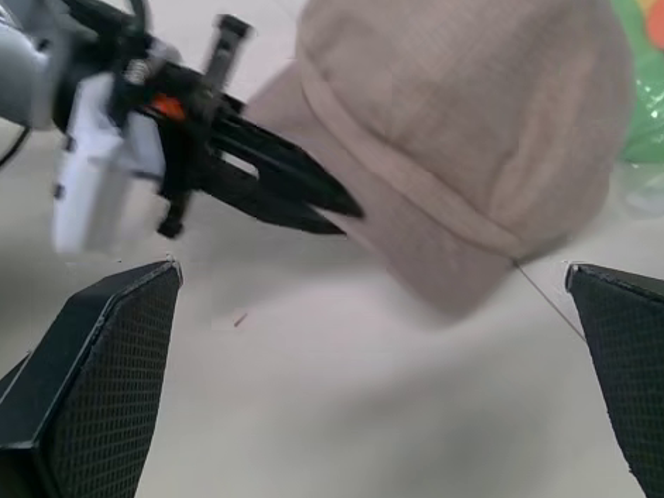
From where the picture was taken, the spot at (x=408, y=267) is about 29.6 cm away.
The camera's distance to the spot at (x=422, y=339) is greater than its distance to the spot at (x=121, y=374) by 26.1 cm.
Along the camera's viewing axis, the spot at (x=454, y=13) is 26.3 cm out.
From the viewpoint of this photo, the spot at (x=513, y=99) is 27.9 cm away.
